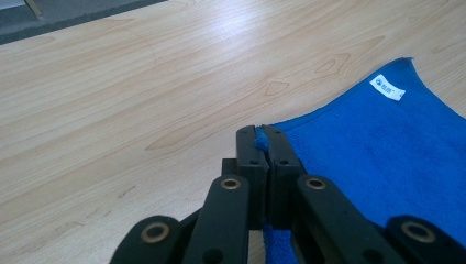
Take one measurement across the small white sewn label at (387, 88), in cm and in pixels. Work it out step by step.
True size ≈ 3.3 cm
Edges: (374, 79), (400, 97)
Size in the image = √((400 - 374)² + (97 - 79)²) = 32 px
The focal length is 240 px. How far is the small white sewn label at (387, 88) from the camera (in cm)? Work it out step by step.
Distance = focal length × true size / size in the image = 240 × 3.3 / 32 = 24.8 cm
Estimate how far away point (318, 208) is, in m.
0.062
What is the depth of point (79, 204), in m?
0.173
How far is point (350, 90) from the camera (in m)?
0.254
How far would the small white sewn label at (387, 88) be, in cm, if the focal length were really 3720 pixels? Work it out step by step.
Distance = focal length × true size / size in the image = 3720 × 3.3 / 32 = 383.6 cm
